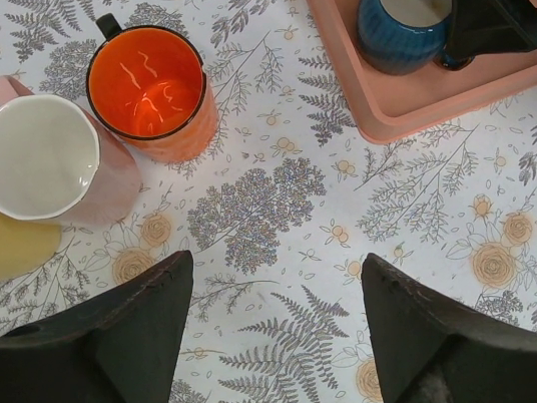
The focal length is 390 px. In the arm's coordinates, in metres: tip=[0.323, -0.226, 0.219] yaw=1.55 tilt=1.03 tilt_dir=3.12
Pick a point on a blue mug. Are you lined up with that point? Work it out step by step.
Blue mug: at (406, 1)
Where the gripper would land if lowered vertically: (274, 270)
Error right in the image ≈ 0.098 m
Error up in the image ≈ 0.203 m
Image right, in the arm's axes = (cos(yaw), sin(yaw)) = (cos(1.55), sin(1.55)) = (0.021, 1.000)
Image up, in the arm's axes = (-sin(yaw), cos(yaw)) = (-1.000, 0.021)
Move = error right · image right + error up · image up = 0.098 · (0.021, 1.000) + 0.203 · (-1.000, 0.021) = (-0.201, 0.102) m
New position = tip + move = (0.323, -0.226) + (-0.201, 0.102) = (0.122, -0.124) m
Distance to move = √((-0.201)² + 0.102²) = 0.225 m
Lined up (within 0.02 m)? 0.225 ≥ 0.02, so no
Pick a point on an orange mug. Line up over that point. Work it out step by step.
Orange mug: at (150, 94)
Where the gripper would land if lowered vertically: (274, 270)
Error right in the image ≈ -0.115 m
Error up in the image ≈ 0.158 m
Image right, in the arm's axes = (cos(yaw), sin(yaw)) = (cos(1.55), sin(1.55)) = (0.021, 1.000)
Image up, in the arm's axes = (-sin(yaw), cos(yaw)) = (-1.000, 0.021)
Move = error right · image right + error up · image up = -0.115 · (0.021, 1.000) + 0.158 · (-1.000, 0.021) = (-0.160, -0.112) m
New position = tip + move = (0.323, -0.226) + (-0.160, -0.112) = (0.163, -0.338) m
Distance to move = √((-0.160)² + (-0.112)²) = 0.195 m
Lined up already (within 0.02 m)? 0.195 ≥ 0.02, so no
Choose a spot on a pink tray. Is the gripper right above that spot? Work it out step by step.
Pink tray: at (391, 107)
Where the gripper would land if lowered vertically: (274, 270)
Error right in the image ≈ 0.105 m
Error up in the image ≈ 0.147 m
Image right, in the arm's axes = (cos(yaw), sin(yaw)) = (cos(1.55), sin(1.55)) = (0.021, 1.000)
Image up, in the arm's axes = (-sin(yaw), cos(yaw)) = (-1.000, 0.021)
Move = error right · image right + error up · image up = 0.105 · (0.021, 1.000) + 0.147 · (-1.000, 0.021) = (-0.145, 0.108) m
New position = tip + move = (0.323, -0.226) + (-0.145, 0.108) = (0.178, -0.118) m
Distance to move = √((-0.145)² + 0.108²) = 0.181 m
Lined up (within 0.02 m)? 0.181 ≥ 0.02, so no
